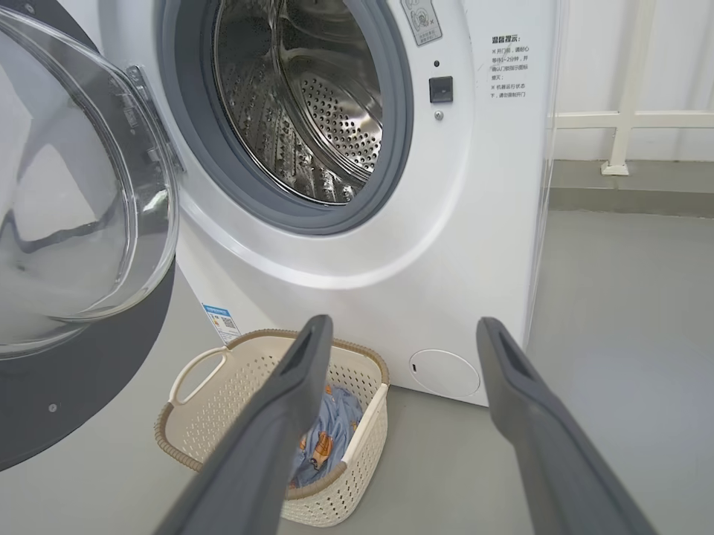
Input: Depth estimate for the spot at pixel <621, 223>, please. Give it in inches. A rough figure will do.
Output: Estimated at 35 in.
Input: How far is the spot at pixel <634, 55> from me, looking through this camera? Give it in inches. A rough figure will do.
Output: Approximately 31 in.
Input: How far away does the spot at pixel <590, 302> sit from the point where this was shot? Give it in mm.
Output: It's about 673 mm away.
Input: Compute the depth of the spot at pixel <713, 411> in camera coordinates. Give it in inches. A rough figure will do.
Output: Maybe 18 in.
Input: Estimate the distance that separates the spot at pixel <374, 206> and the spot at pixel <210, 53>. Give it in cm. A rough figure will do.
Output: That's roughly 28 cm.
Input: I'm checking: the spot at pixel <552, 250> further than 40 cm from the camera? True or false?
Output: True.
